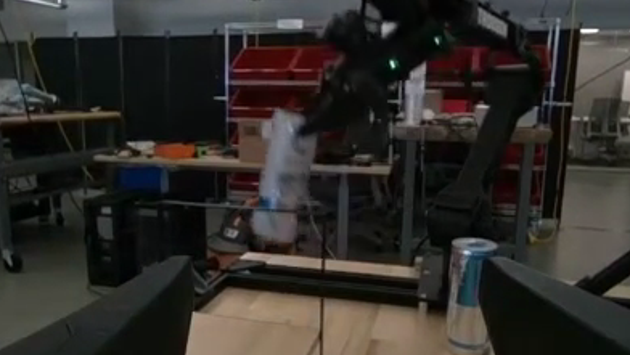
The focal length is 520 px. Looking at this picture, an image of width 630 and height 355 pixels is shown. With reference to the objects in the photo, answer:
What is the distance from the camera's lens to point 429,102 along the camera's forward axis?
9.624 ft

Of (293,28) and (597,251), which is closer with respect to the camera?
(597,251)

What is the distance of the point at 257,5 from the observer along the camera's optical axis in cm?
504.8

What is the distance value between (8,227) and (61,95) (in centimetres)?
131.7

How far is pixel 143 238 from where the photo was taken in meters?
3.352

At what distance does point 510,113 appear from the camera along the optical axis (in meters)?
0.794

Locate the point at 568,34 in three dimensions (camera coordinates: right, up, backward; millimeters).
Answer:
(1730, 977, -3621)

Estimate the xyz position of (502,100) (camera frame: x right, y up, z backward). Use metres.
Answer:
(0.287, 0.118, -0.810)

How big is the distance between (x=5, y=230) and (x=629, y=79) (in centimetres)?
499.0

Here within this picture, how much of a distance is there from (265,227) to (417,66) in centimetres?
26.4

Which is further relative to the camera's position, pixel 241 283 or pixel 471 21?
pixel 241 283

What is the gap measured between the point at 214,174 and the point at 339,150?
1.027 meters

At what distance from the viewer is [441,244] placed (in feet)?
2.459

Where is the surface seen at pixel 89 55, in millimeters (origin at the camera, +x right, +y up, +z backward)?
(-1880, 1015, -4295)

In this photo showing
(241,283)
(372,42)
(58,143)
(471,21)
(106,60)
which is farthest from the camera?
(106,60)

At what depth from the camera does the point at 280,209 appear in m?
0.624

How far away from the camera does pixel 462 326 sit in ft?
2.001

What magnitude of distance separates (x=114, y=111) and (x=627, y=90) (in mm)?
4217

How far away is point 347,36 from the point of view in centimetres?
59.3

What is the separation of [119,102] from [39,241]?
1.279 meters

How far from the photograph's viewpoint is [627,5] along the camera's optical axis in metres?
4.541

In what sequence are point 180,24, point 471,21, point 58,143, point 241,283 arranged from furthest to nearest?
point 180,24, point 58,143, point 241,283, point 471,21
